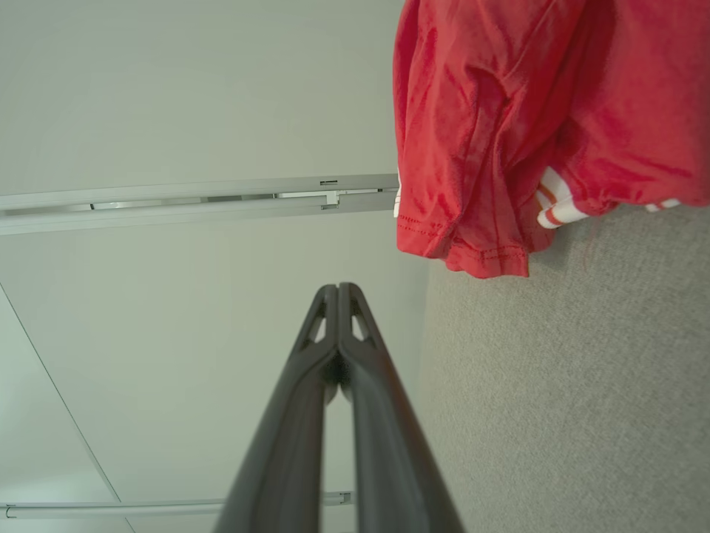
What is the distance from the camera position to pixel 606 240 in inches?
6.42

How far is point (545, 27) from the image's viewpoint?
0.406ft

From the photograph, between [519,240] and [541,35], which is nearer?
[541,35]

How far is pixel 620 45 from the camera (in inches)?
5.05

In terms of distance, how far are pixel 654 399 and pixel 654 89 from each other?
11.2 centimetres

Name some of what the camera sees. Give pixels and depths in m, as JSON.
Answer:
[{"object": "garment", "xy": [549, 126], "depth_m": 0.150}]

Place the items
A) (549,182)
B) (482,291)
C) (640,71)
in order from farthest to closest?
(482,291) → (549,182) → (640,71)

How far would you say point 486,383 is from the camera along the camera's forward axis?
273mm

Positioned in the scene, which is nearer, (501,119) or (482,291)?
(501,119)

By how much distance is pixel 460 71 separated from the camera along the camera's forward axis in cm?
13.2

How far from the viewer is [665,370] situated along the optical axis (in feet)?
0.46

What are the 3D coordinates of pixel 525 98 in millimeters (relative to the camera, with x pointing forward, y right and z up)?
(134, 61, 60)

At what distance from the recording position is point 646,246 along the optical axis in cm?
14.5

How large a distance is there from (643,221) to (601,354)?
61 millimetres

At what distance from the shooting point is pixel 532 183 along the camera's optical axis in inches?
6.73

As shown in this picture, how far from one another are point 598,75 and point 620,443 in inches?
5.88

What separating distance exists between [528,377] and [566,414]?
3.2 cm

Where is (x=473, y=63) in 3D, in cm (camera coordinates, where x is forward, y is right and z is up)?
(12.7, 4.1, 7.0)
